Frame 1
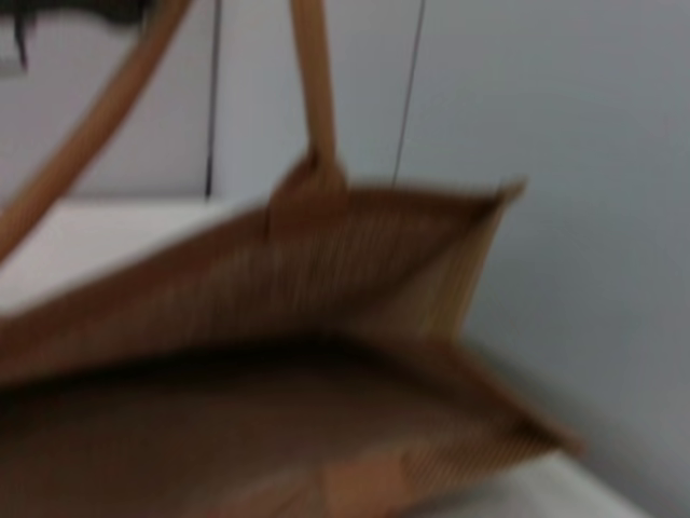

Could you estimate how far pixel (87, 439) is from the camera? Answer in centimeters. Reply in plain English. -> I'd say 30.2 cm.
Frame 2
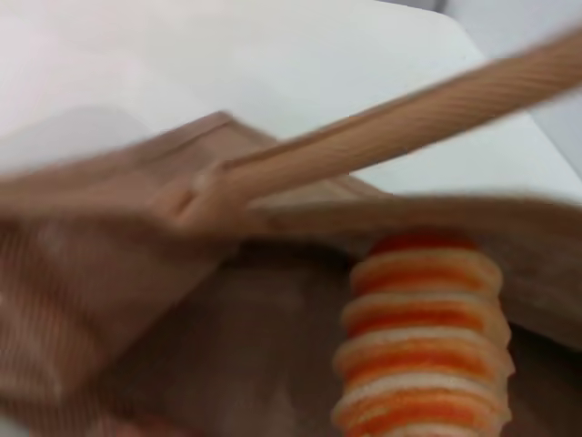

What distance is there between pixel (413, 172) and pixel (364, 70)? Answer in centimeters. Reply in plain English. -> It's about 16.1 cm.
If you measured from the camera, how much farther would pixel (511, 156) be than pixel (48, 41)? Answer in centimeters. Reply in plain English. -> Close to 7.6 cm.
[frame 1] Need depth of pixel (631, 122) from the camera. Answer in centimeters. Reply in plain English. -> 39.1 cm from the camera.
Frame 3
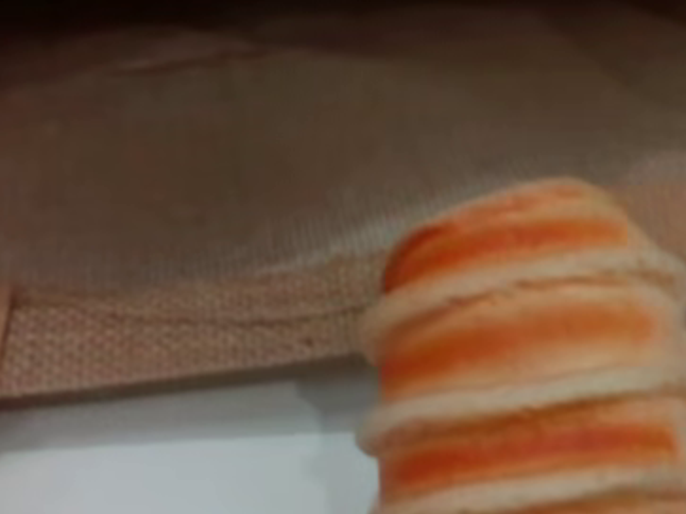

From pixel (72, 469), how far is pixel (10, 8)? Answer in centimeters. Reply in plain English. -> The distance is about 14.3 cm.
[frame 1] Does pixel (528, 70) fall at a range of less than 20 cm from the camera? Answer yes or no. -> no
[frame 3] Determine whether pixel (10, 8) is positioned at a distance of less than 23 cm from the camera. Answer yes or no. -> no
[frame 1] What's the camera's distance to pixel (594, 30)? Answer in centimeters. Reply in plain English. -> Close to 40.4 cm.
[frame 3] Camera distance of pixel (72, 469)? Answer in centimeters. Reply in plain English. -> Around 22.4 cm.
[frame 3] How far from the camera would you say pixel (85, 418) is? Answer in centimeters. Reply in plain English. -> Around 23.4 cm.
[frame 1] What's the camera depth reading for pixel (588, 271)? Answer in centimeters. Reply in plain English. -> The depth is 41.7 cm.
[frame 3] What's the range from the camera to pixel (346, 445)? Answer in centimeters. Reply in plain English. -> It's roughly 23.1 cm from the lens.
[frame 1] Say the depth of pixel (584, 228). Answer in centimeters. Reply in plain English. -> It's 41.6 cm away.
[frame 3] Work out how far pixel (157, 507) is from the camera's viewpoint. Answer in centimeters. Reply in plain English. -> That's 21.8 cm.
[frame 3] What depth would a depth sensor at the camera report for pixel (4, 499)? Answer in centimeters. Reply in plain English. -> Maybe 21.9 cm.
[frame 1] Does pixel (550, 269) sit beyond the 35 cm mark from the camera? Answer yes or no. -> yes
